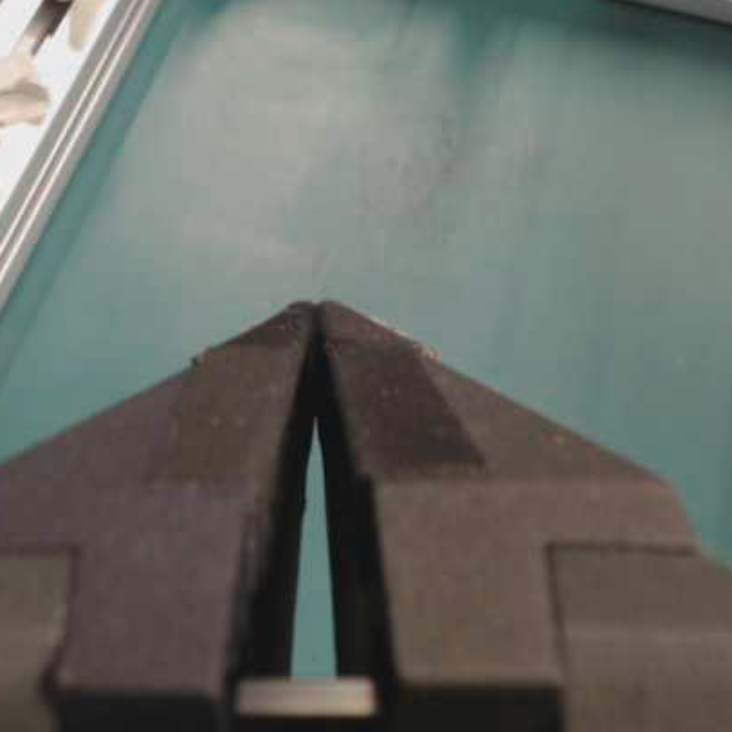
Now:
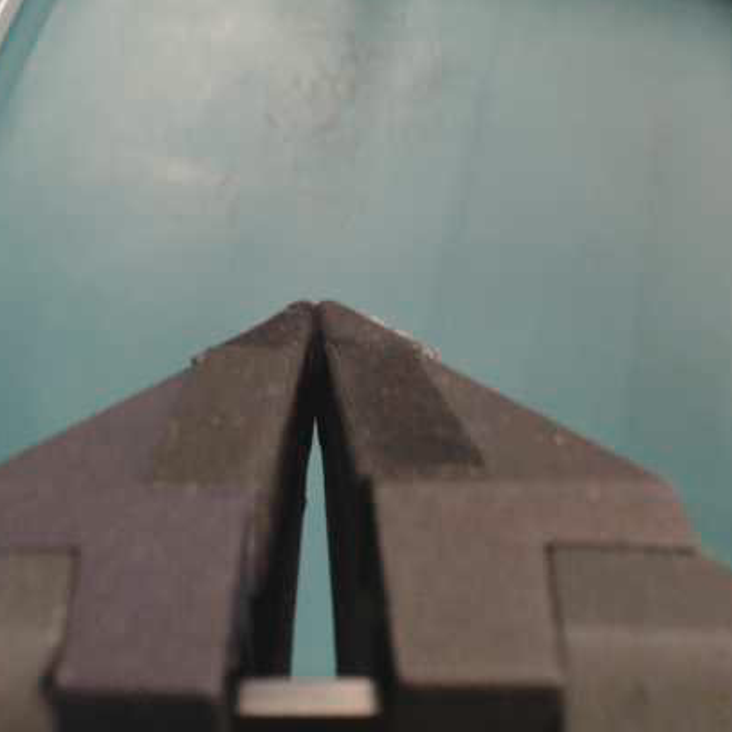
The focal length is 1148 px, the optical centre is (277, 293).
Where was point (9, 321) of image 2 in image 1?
[106, 391]
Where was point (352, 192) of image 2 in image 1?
[445, 274]
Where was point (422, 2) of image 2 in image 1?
[514, 88]
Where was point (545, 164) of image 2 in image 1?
[636, 254]
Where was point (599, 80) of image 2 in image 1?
[690, 171]
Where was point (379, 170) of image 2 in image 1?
[471, 253]
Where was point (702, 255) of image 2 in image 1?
out of view
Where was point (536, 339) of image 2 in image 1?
[628, 430]
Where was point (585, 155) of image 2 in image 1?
[676, 246]
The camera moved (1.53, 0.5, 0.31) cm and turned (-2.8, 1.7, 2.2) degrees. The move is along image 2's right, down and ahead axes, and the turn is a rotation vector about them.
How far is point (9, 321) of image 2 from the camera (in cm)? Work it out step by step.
Same point in image 1: (106, 391)
Lens distortion: small
Corrected for the turn = (106, 391) rotated by (2.8, -1.7, -2.2) degrees = (74, 342)
Shift in x = 74 - 9 = 65 px
Pixels from centre = 74 - 277 = -203 px
Depth = (focal length × move right - pixels from centre × move ahead) / shift = (1148 × 1.53 - (-203) × 0.31) / 65 = (1756.44 - (-62.93)) / 65 = 1819.37 / 65 = 28.0 cm
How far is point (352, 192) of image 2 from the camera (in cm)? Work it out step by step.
Same point in image 1: (445, 274)
Lens distortion: small
Corrected for the turn = (445, 274) rotated by (2.8, -1.7, -2.2) degrees = (409, 212)
Shift in x = 409 - 352 = 57 px
Pixels from centre = 409 - 277 = 132 px
Depth = (focal length × move right - pixels from centre × move ahead) / shift = (1148 × 1.53 - 132 × 0.31) / 57 = (1756.44 - 40.92) / 57 = 1715.52 / 57 = 30.1 cm
